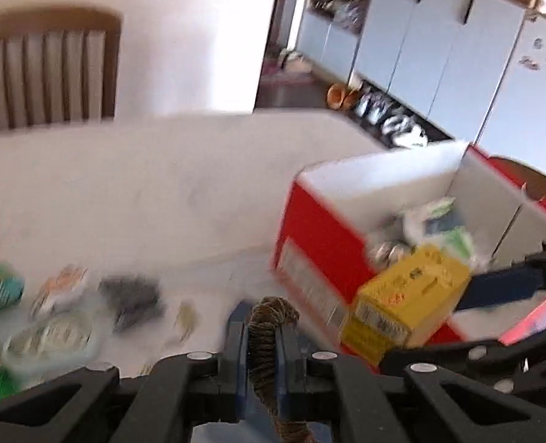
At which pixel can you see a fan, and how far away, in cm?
I'd need a view that shows the fan, and this one doesn't.
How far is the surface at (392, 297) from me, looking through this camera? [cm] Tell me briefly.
About 18.3 cm from the camera.
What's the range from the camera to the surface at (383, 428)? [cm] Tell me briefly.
Roughly 7.0 cm.
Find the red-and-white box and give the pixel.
(326, 240)
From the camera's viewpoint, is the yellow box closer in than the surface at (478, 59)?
Yes.
